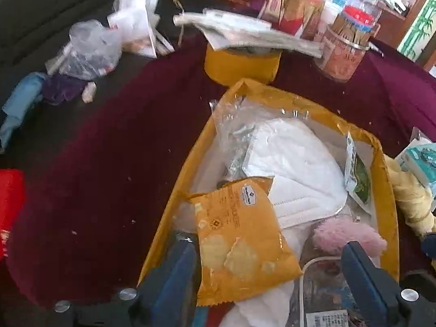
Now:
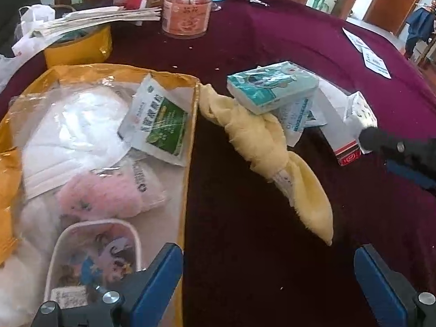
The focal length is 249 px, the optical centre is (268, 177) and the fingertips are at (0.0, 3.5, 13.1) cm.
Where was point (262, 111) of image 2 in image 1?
[429, 186]
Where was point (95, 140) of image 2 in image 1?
[320, 181]
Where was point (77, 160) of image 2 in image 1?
[315, 199]
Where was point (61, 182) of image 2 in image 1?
[309, 219]
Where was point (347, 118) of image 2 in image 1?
out of view
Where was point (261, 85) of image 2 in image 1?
[431, 166]
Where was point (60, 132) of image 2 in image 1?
[284, 162]
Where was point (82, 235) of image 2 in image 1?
[331, 267]
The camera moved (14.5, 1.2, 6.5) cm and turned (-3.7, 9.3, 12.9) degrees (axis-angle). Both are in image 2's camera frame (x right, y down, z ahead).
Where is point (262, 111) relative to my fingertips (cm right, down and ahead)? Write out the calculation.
In image 1: (429, 186)
Lens distortion: too large to triangulate
Depth ~ 20.5 cm
Right of the camera ~ -0.5 cm
Down from the camera ~ -5.6 cm
From the fingertips = (right, down, depth) - fingertips = (-0.5, -5.6, 20.5) - (0.0, 3.5, 13.1) = (-0.5, -9.1, 7.4) cm
Is that point where the fingertips would close? no
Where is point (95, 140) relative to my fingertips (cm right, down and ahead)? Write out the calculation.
In image 1: (320, 181)
Lens distortion: too large to triangulate
Depth ~ 15.6 cm
Right of the camera ~ -13.3 cm
Down from the camera ~ -2.8 cm
From the fingertips = (right, down, depth) - fingertips = (-13.3, -2.8, 15.6) - (0.0, 3.5, 13.1) = (-13.3, -6.3, 2.5) cm
Is that point where the fingertips would close? no
